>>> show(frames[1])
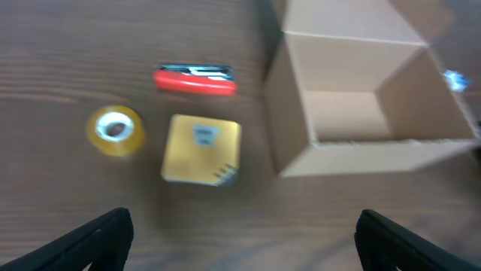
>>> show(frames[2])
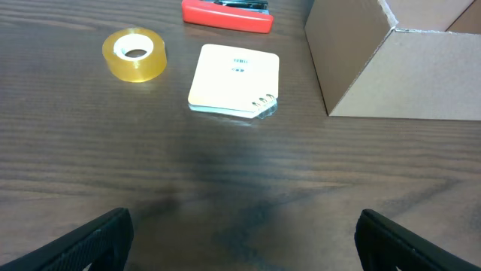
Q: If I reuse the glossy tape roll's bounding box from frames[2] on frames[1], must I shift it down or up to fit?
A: down
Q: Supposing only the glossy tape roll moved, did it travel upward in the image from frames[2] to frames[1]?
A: no
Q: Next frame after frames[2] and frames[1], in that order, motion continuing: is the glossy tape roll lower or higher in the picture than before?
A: lower
